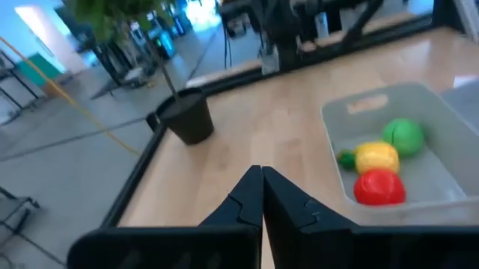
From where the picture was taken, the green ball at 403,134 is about 31.4 cm away.
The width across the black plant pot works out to 9.2 cm.
